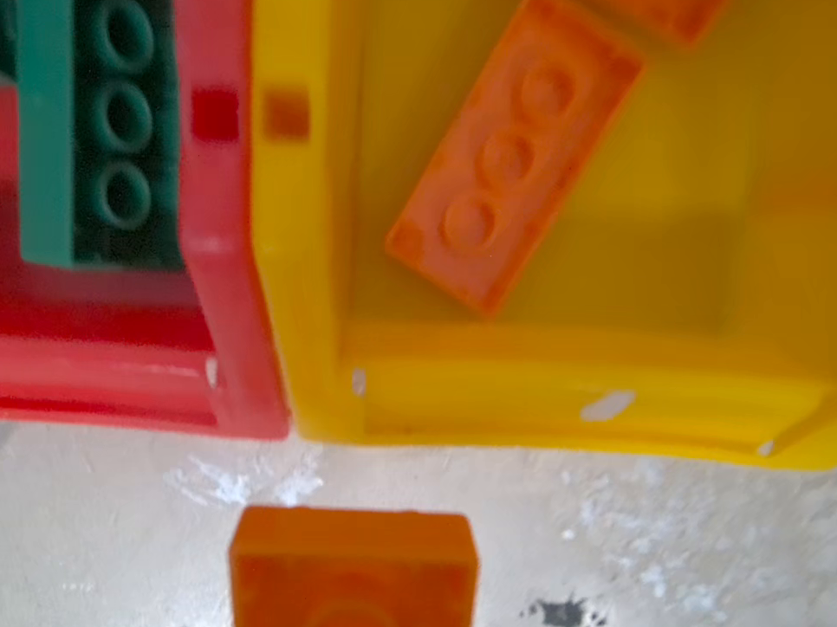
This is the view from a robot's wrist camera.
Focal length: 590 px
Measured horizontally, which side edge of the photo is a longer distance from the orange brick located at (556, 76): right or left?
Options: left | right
left
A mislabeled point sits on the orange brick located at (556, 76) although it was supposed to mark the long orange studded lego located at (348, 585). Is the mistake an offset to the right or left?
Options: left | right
right
